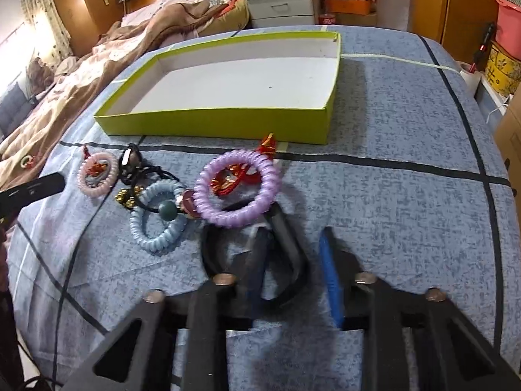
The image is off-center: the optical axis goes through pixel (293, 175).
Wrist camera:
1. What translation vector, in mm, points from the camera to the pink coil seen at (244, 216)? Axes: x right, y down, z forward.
(-25, 21, 117)
